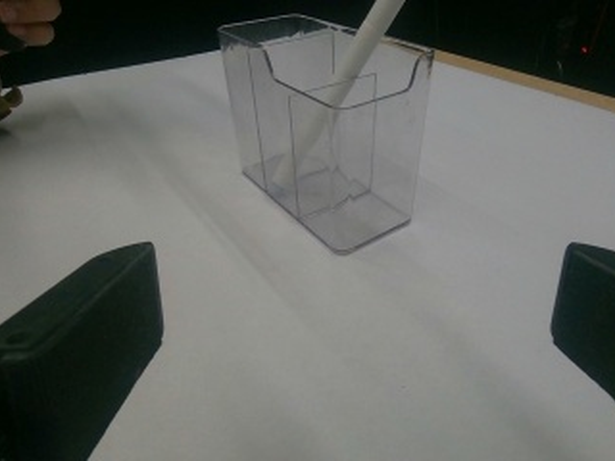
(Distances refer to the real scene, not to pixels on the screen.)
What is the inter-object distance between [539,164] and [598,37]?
2.016 m

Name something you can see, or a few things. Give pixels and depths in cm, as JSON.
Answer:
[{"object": "pen", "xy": [346, 77], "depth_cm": 26.0}, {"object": "holder", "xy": [333, 123], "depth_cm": 19.0}]

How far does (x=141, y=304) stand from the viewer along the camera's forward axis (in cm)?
7.5

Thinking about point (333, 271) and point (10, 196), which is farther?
point (10, 196)

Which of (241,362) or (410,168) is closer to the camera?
(241,362)

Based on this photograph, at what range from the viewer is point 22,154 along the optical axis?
35.4 centimetres

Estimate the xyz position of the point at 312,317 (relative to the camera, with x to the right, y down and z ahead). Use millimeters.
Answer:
(2, 42, 203)

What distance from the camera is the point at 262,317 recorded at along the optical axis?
20.4 cm

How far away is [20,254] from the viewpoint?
24.8 centimetres

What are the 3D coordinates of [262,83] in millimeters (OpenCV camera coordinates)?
(-25, -82, 233)

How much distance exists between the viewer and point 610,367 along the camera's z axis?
7.6 centimetres

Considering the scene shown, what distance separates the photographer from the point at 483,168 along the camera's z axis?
12.39 inches

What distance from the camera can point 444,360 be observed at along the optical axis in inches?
7.17

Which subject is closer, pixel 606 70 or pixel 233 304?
pixel 233 304

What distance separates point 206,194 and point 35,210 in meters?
0.116

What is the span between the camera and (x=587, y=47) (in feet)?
6.113

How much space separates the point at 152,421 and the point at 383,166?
15.8 centimetres

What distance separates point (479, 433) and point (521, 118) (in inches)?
12.58
